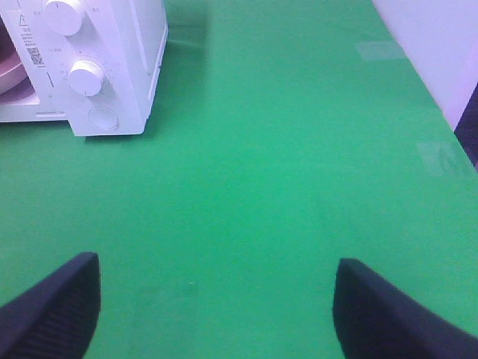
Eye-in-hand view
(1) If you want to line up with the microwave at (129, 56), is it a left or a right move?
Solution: left
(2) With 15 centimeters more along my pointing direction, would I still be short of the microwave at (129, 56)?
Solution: yes
